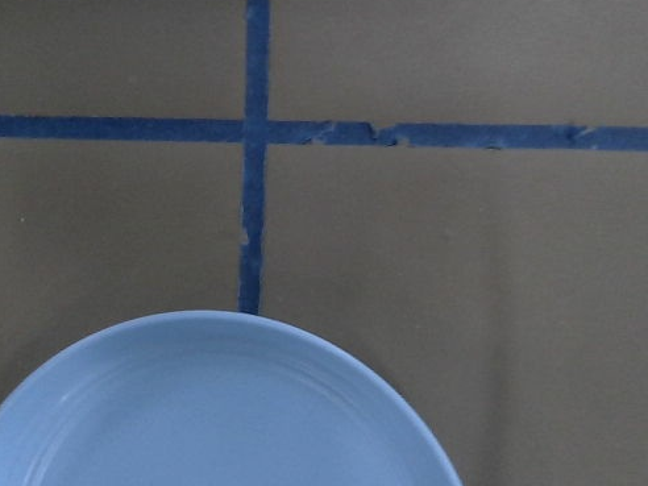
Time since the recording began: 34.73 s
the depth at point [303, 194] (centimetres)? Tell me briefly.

Its depth is about 24.9 centimetres.

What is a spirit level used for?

A spirit level is used to check whether a surface is perfectly horizontal or vertical.

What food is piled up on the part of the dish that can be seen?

There is no food on the part of the dish that can be seen; it looks empty.

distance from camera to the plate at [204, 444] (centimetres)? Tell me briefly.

Somewhere near 24.7 centimetres.

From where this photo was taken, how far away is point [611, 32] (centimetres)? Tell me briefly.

Around 24.5 centimetres.

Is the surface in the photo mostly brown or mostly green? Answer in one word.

Brown

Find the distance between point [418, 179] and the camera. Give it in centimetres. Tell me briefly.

The camera is 24.7 centimetres from point [418, 179].

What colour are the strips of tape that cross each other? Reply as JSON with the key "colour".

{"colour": "blue"}

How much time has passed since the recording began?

34.73 seconds

